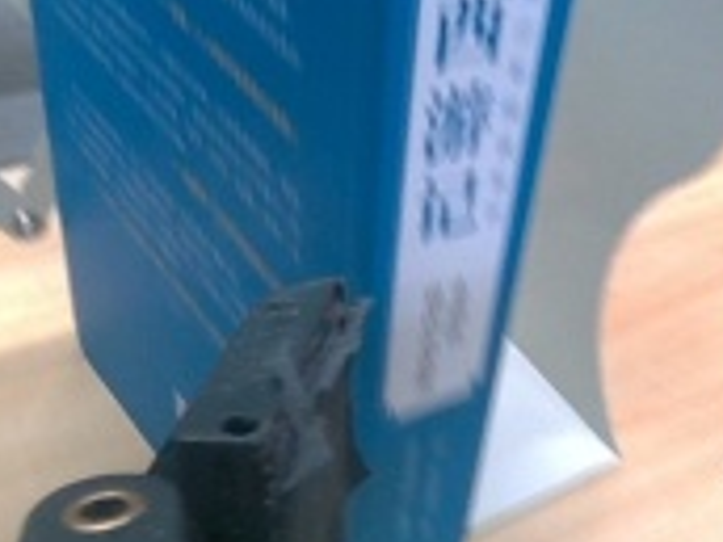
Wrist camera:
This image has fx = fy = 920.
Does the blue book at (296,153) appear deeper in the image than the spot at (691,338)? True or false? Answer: False
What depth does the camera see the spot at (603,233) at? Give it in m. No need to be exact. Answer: I'd estimate 0.28 metres.
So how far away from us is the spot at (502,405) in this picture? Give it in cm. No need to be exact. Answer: Depth: 31 centimetres.
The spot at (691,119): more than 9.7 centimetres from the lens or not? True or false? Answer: True
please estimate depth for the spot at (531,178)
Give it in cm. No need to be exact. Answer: Estimated at 14 centimetres.
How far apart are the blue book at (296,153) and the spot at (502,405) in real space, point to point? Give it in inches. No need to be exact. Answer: That's roughly 8 inches.
